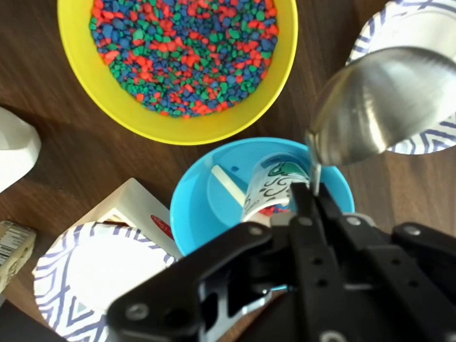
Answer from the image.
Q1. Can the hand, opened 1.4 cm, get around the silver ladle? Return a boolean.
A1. false

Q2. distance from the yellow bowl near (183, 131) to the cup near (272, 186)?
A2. around 9.2 cm

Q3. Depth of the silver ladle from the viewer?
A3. around 12.7 cm

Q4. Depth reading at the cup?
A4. around 29.1 cm

